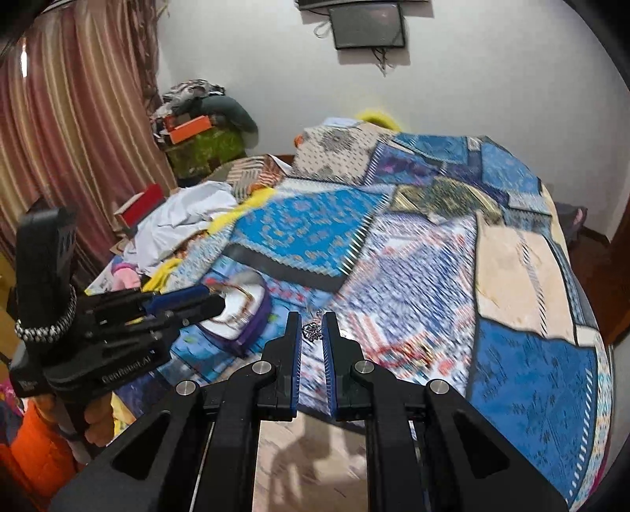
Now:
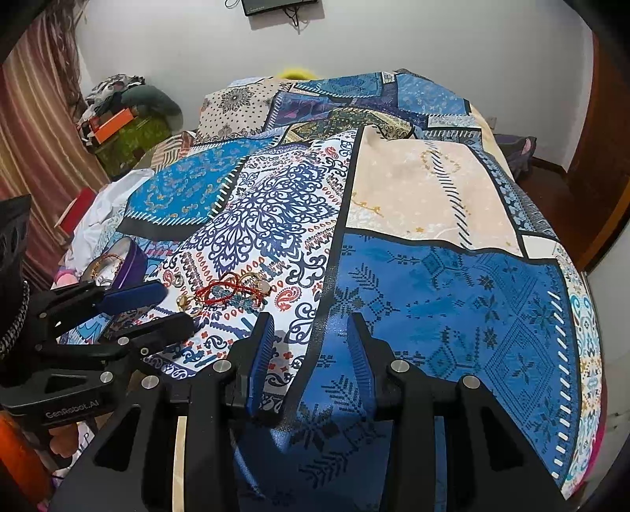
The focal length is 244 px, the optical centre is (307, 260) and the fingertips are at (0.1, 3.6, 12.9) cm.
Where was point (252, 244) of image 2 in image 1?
[418, 319]
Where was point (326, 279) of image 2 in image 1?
[472, 355]
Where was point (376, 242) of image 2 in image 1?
[497, 328]
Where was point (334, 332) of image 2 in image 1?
[478, 393]
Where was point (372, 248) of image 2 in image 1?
[495, 333]
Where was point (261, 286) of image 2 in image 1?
[428, 356]
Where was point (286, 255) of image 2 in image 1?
[444, 332]
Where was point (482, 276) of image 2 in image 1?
[552, 358]
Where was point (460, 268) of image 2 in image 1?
[540, 351]
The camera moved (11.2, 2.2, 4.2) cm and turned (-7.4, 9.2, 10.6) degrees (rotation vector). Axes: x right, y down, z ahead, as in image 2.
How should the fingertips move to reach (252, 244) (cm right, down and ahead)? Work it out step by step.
In image 1: (418, 319)
Lens distortion: too large to triangulate
Depth by eye ≈ 17.4 cm
Right of the camera = (x - centre x) * depth / focal length = (252 - 307) * 17.4 / 244 = -3.9 cm
Down from the camera = (y - centre y) * depth / focal length = (244 - 260) * 17.4 / 244 = -1.1 cm
From the fingertips = (right, down, depth) - fingertips = (-3.9, -1.1, 17.4) - (0.1, 3.6, 12.9) = (-4.0, -4.7, 4.5) cm
Between the fingers? no
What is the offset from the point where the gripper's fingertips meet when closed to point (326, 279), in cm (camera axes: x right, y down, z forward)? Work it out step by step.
In image 1: (472, 355)
Lens distortion: too large to triangulate
Depth by eye ≈ 15.0 cm
Right of the camera = (x - centre x) * depth / focal length = (326 - 307) * 15.0 / 244 = 1.2 cm
Down from the camera = (y - centre y) * depth / focal length = (279 - 260) * 15.0 / 244 = 1.2 cm
From the fingertips = (right, down, depth) - fingertips = (1.2, 1.2, 15.0) - (0.1, 3.6, 12.9) = (1.1, -2.4, 2.1) cm
Between the fingers? no
